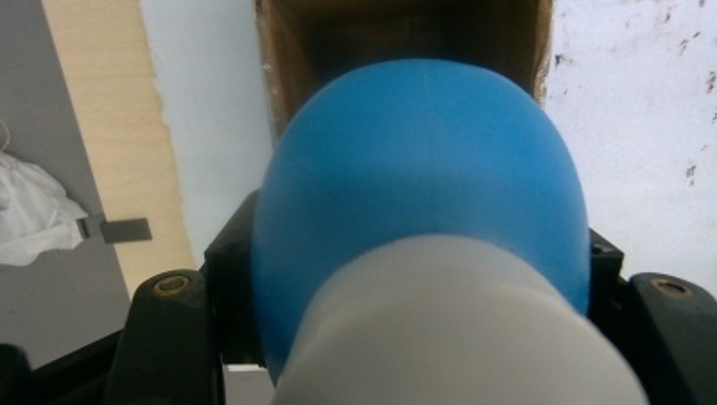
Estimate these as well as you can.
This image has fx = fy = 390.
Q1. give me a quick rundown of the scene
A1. A black gripper is holding a rounded object with a smooth blue body and a pale grey part nearest the camera. Behind it is an open brown box on a whitish surface with some dark marks on the right. On the left there's a strip of light wood, a grey floor and some white crumpled material.

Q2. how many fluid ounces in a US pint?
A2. 16 US fluid ounces

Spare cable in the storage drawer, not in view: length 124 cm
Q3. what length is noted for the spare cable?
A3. The spare cable is noted as 124 cm long.

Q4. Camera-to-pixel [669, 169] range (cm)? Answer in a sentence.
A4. It's about 30.9 cm away.

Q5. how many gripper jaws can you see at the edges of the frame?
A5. Two jaws are visible, one on each side.

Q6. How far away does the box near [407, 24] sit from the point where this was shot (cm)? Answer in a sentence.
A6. The depth is 27.6 cm.

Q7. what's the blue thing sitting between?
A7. the black gripper jaws

